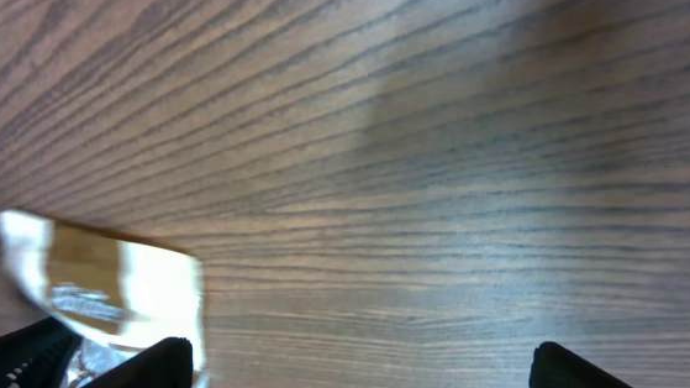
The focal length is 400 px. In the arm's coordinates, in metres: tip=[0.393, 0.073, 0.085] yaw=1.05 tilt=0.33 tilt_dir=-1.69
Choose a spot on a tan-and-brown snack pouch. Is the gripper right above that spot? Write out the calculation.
Tan-and-brown snack pouch: at (116, 287)
Going straight down, the gripper lands at: (430, 188)
Error right in the picture ≈ -0.220 m
Error up in the picture ≈ -0.121 m
Picture right, in the arm's axes = (cos(yaw), sin(yaw)) = (cos(1.05), sin(1.05)) = (0.498, 0.867)
Picture up, in the arm's axes = (-sin(yaw), cos(yaw)) = (-0.867, 0.498)
Move = error right × picture right + error up × picture up = -0.220 × (0.498, 0.867) + (-0.121) × (-0.867, 0.498) = (-0.005, -0.251) m
Target = tip + move = (0.393, 0.073) + (-0.005, -0.251) = (0.388, -0.178) m
Distance to move = √((-0.005)² + (-0.251)²) = 0.251 m
Lined up (within 0.02 m)? 0.251 ≥ 0.02, so no
